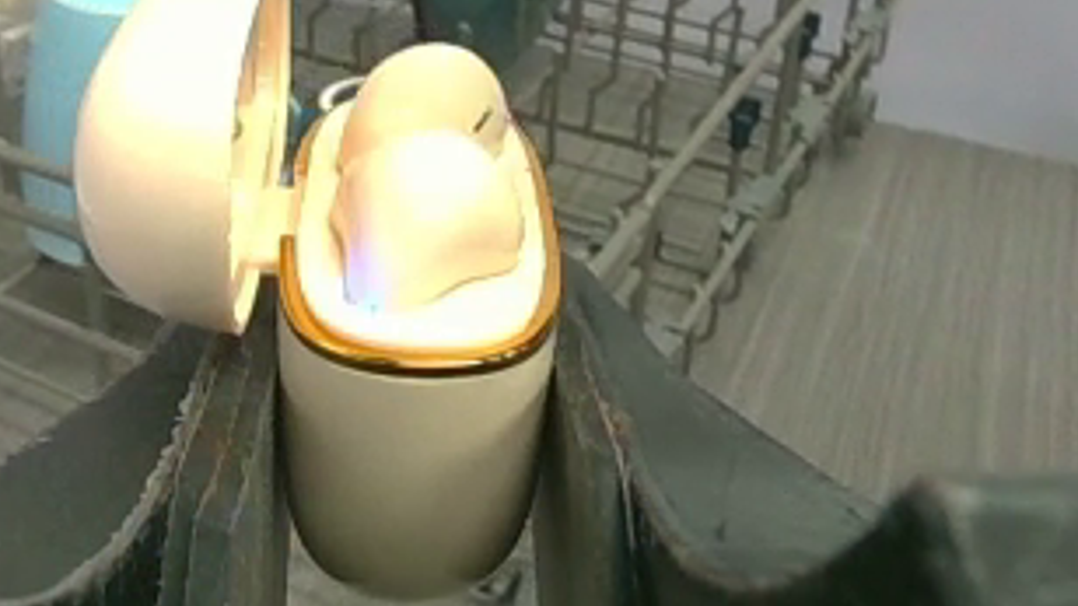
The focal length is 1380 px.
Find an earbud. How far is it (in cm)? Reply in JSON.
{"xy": [428, 222], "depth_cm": 10.8}
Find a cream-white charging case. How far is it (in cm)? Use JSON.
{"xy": [414, 408], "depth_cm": 10.3}
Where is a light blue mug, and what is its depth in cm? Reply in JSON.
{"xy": [85, 1], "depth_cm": 51.3}
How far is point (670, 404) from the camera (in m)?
0.10
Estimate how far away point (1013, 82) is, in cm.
76.9
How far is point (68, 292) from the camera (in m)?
0.59
